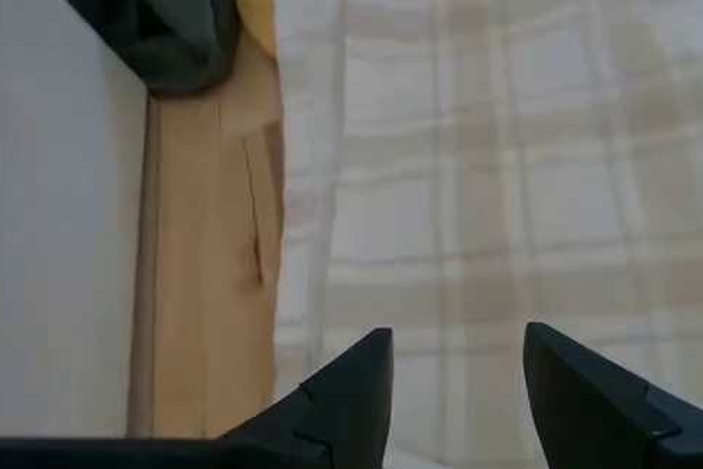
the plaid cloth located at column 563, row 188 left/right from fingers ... 0.05m to the right.
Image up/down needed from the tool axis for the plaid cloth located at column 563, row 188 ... Up.
